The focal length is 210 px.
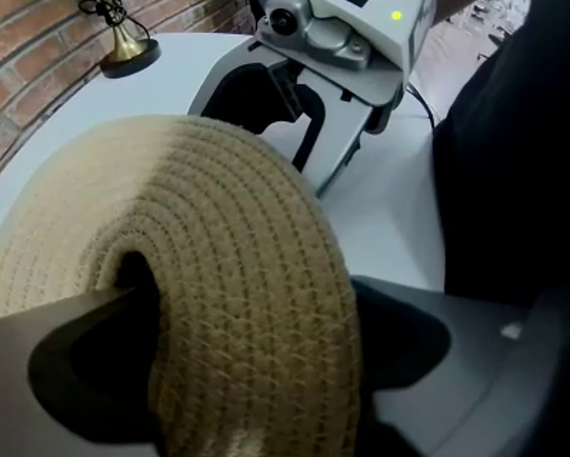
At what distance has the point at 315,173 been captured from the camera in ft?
0.363

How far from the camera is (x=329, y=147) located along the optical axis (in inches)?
4.30

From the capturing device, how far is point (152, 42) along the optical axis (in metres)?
0.274

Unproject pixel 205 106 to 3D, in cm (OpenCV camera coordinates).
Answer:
(-5.7, -8.9, 13.3)

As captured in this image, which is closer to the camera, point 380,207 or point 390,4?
point 390,4

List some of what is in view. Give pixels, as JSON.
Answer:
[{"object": "domed lid", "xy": [210, 239]}]

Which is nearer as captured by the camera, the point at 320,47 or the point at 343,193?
the point at 320,47

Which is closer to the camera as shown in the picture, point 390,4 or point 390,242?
point 390,4

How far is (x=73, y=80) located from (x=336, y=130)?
0.499 m

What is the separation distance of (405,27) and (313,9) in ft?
0.173

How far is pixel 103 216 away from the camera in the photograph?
0.089m

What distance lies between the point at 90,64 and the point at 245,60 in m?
0.433

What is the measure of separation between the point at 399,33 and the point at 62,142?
0.412 meters

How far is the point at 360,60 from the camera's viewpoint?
92 millimetres

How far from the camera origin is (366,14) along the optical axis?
0.067 metres

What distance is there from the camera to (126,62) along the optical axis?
0.800 feet

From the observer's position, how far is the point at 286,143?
0.787ft

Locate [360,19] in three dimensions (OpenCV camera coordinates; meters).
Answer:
(0.040, -0.091, 0.070)
